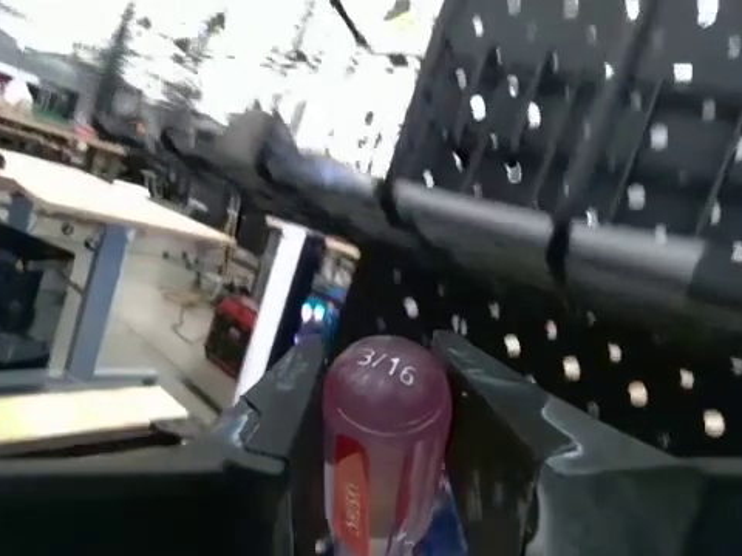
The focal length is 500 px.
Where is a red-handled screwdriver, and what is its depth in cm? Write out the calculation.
Pixel: (387, 425)
Edge pixels: (325, 445), (445, 445)
Apparent size = 445 - 325 = 120 px
Physical size ≈ 2.1 cm
Depth = focal length × physical size / apparent size = 500 × 2.1 / 120 = 8.8 cm
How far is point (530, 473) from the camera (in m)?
0.061
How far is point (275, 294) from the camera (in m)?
1.857
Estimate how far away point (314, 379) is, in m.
0.083
